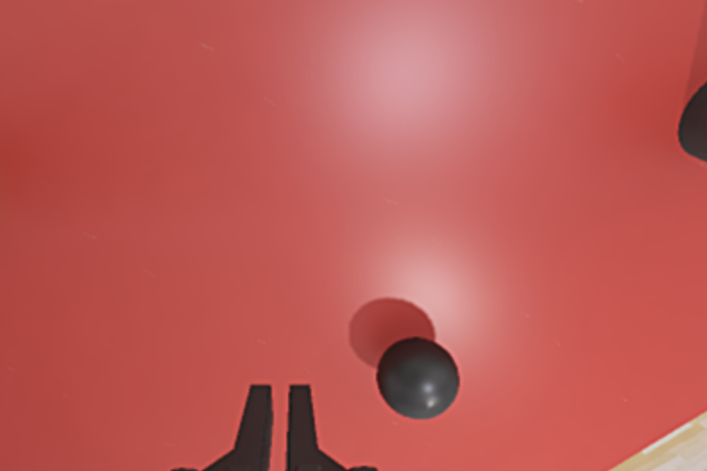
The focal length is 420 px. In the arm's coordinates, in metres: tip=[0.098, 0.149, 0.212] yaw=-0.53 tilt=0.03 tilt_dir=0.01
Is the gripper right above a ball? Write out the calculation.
Ball: pixel (417, 378)
Spot straight below the gripper: (286, 218)
Gap right in the picture ≈ 0.095 m
Gap up in the picture ≈ -0.108 m
Picture right, in the arm's axes = (cos(yaw), sin(yaw)) = (cos(-0.53), sin(-0.53)) = (0.863, -0.506)
Picture up, in the arm's axes = (-sin(yaw), cos(yaw)) = (0.506, 0.863)
Move = gap right × picture right + gap up × picture up = 0.095 × (0.863, -0.506) + (-0.108) × (0.506, 0.863) = (0.027, -0.141) m
New position = tip + move = (0.098, 0.149) + (0.027, -0.141) = (0.125, 0.008) m
Distance to move = √(0.027² + (-0.141)²) = 0.144 m
Lined up (within 0.02 m)? 0.144 ≥ 0.02, so no
